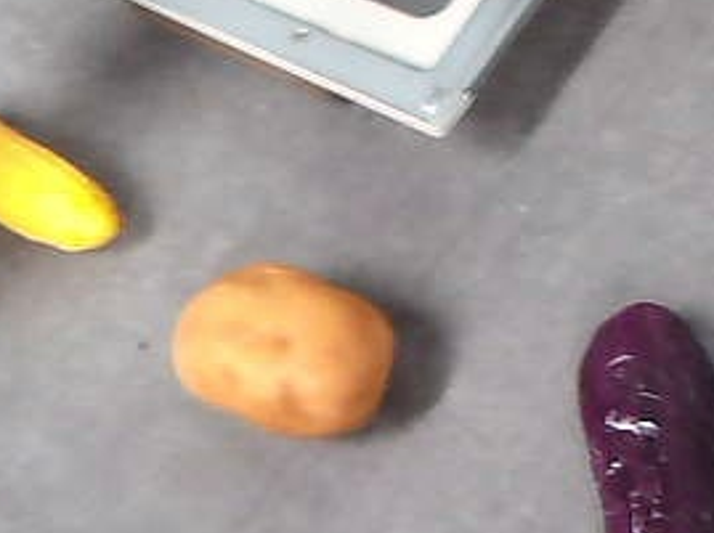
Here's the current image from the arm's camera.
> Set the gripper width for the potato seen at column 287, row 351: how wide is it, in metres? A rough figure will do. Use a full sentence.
The potato seen at column 287, row 351 measures 0.06 m across.
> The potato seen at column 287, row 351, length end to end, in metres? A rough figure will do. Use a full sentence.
Based on the photo, the length of the potato seen at column 287, row 351 is estimated at 0.08 m.
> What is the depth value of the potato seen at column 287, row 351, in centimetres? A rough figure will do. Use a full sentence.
From the lens, the potato seen at column 287, row 351 is about 43 cm away.
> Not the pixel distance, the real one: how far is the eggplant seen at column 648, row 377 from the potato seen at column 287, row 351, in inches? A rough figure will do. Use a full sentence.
The vector from the eggplant seen at column 648, row 377 to the potato seen at column 287, row 351 has a length of 5 in.
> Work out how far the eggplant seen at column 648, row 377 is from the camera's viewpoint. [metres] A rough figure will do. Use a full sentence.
The eggplant seen at column 648, row 377 appears at a camera distance of 0.39 m.
